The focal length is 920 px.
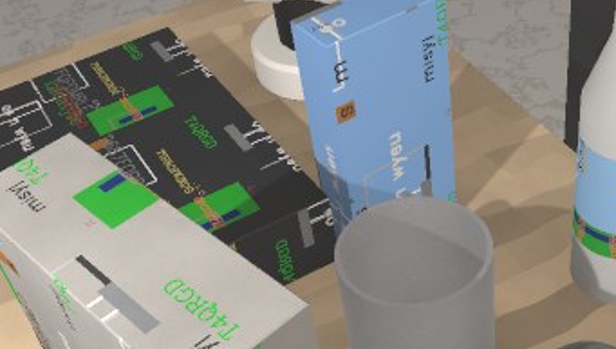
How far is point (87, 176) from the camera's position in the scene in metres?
0.398

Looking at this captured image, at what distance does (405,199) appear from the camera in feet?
1.691

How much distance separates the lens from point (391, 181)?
59.6cm

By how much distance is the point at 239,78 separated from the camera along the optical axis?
32.78 inches

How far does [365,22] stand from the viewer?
0.528 m

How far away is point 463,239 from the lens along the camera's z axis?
51.6 centimetres

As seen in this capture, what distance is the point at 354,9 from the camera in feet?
1.773

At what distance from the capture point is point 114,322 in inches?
12.94

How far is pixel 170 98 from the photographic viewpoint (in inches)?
28.22
